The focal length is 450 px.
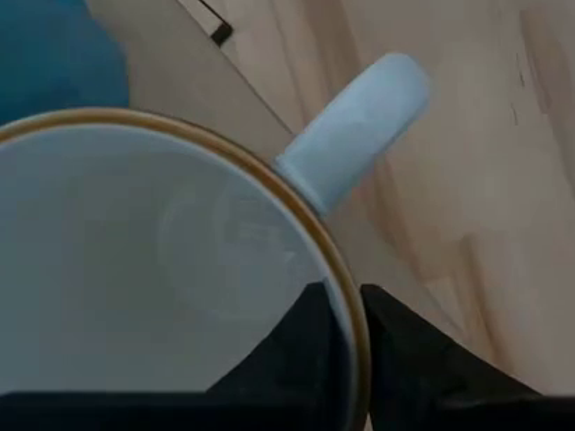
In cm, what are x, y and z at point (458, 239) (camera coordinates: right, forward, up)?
(12.2, 31.7, -1.7)

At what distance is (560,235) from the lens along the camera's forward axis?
0.980ft

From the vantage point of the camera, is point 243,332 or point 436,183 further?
point 436,183

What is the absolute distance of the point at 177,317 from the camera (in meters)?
0.14

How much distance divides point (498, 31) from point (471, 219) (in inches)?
5.14

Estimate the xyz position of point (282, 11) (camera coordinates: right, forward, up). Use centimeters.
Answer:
(-0.3, 34.7, 15.4)

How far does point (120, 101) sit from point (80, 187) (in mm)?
114

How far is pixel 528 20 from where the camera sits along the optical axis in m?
0.30

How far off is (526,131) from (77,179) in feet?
0.96

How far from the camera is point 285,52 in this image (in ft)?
1.14

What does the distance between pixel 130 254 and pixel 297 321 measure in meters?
0.07

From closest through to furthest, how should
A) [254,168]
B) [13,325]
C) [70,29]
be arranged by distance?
[254,168], [13,325], [70,29]

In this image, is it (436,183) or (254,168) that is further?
(436,183)

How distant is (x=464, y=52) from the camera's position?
31.2 cm

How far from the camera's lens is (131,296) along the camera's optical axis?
0.13m

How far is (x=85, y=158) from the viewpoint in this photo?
10.6 cm

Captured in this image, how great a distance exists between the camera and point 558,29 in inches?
11.62

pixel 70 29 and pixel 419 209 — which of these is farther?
pixel 419 209

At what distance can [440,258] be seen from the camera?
0.32 meters

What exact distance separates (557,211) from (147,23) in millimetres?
277

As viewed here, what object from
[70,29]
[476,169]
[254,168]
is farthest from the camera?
[476,169]

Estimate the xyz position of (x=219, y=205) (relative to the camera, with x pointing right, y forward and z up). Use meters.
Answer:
(-0.017, 0.119, 0.002)

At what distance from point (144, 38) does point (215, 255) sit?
135 millimetres
